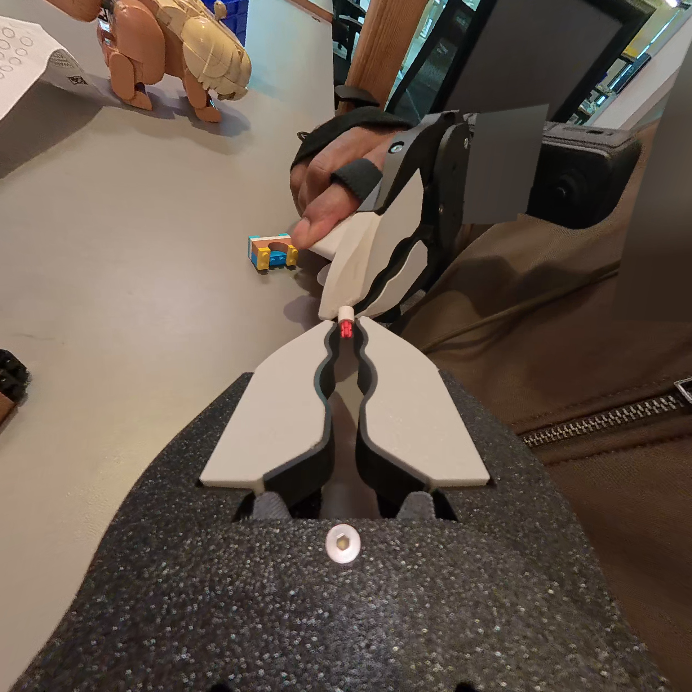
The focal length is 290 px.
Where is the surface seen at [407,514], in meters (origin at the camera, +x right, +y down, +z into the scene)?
(0.012, 0.033, 0.057)

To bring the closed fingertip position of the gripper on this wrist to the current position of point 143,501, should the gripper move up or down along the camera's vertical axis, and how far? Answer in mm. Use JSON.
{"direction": "down", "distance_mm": 41}

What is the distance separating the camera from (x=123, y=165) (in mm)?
224

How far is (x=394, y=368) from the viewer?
96mm

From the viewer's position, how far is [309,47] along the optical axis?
84.1 centimetres

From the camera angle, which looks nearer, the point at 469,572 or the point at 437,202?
the point at 469,572

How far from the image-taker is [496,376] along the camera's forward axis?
173 mm

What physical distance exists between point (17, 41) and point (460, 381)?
1.185 ft

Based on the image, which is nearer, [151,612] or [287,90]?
[151,612]

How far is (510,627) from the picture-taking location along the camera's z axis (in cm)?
4.1

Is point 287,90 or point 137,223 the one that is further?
point 287,90

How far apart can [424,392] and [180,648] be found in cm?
7.1

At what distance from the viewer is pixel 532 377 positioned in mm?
159

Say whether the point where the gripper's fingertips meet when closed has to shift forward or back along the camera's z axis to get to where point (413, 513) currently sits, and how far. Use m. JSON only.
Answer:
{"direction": "back", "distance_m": 0.087}

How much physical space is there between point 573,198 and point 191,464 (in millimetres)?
208

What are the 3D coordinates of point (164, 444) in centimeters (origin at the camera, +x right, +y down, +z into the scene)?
(-8.7, 4.7, 13.9)

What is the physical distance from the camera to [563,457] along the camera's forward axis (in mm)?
134

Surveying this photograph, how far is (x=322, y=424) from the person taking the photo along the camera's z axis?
0.077 m

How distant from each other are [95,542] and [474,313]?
22.9 centimetres

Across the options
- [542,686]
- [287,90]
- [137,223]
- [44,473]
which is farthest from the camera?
[287,90]

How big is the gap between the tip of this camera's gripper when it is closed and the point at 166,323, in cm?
10.8

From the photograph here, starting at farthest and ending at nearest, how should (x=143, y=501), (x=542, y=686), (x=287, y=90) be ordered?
(x=287, y=90) → (x=143, y=501) → (x=542, y=686)

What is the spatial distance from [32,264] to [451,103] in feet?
2.426

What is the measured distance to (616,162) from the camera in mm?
134

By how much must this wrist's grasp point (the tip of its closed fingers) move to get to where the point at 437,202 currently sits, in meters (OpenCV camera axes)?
(0.055, -0.076, 0.028)

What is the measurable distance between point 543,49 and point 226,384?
29.78 inches

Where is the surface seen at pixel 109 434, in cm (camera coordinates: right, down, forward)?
(-10.8, 4.0, 13.3)
